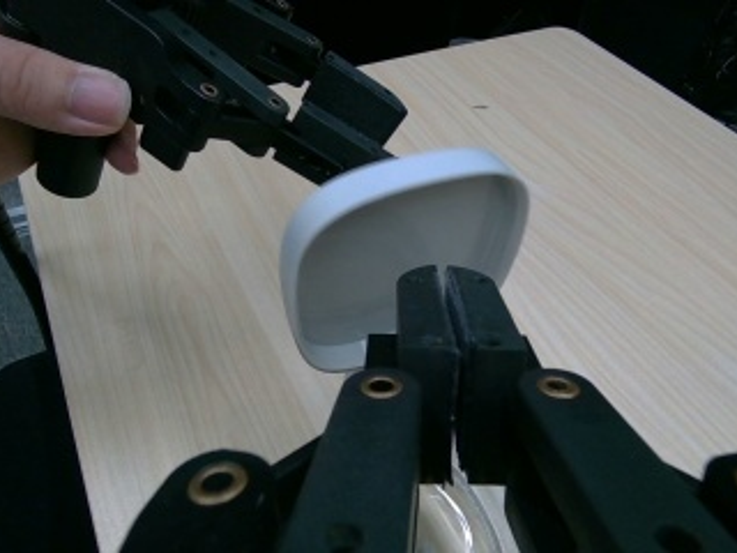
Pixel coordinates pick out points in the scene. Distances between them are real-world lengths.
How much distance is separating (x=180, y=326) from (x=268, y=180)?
0.14 metres

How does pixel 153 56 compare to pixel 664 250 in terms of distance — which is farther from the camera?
pixel 664 250

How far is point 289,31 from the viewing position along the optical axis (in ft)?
0.65

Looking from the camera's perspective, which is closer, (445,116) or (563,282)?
(563,282)

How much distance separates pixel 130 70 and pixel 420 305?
11.9cm

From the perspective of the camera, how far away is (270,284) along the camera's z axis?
32.4cm

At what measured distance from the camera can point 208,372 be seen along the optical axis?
0.28 metres

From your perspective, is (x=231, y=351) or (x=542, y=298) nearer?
(x=231, y=351)

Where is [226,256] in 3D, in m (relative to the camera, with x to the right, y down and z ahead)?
(-0.093, -0.013, 0.336)

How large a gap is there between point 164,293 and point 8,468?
13.1 centimetres

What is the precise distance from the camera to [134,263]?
329 mm

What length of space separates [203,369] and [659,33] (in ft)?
4.59

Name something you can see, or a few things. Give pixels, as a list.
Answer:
- lid (406,243)

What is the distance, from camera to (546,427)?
6.1 cm

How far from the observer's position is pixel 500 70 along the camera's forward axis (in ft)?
1.70

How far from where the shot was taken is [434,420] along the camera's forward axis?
0.08 m

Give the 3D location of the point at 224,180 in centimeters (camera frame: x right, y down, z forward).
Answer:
(-10.8, -7.2, 38.4)

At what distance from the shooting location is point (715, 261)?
0.36m
